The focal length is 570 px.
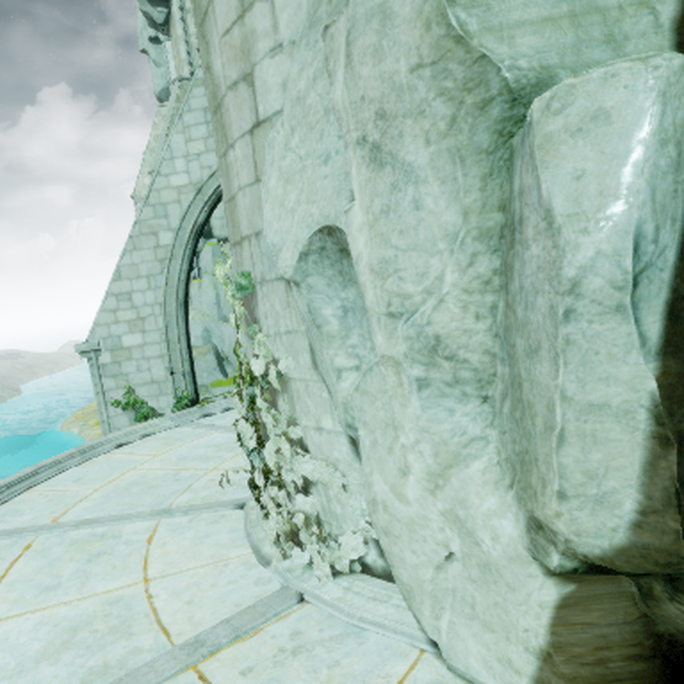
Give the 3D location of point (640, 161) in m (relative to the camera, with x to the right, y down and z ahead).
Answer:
(0.91, -0.56, 1.93)

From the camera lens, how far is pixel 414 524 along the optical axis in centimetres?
328

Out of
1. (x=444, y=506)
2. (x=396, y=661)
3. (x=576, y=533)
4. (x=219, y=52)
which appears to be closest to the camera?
(x=576, y=533)

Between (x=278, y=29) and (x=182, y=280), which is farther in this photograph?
(x=182, y=280)

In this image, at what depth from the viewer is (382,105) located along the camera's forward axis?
106 inches

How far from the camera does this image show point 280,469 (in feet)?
15.7

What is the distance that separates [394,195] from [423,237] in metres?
0.25

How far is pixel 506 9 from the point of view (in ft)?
7.64

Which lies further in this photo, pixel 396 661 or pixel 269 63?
pixel 269 63

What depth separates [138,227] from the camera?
1203 cm

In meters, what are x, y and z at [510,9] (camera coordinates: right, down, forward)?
(0.63, -1.28, 2.33)

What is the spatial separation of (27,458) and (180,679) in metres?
35.4

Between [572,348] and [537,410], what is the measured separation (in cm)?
38

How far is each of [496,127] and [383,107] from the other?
55cm

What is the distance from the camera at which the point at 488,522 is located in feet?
9.60

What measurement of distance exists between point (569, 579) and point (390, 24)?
2.66 metres

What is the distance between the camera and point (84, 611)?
173 inches

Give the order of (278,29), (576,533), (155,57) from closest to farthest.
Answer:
(576,533), (278,29), (155,57)

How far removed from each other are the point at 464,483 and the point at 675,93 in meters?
1.86

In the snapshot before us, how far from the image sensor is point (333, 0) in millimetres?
3403

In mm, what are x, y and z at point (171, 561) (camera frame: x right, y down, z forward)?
(-1615, 2070, 5148)

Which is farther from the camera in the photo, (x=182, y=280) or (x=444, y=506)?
(x=182, y=280)

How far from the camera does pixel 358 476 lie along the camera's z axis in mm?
4151
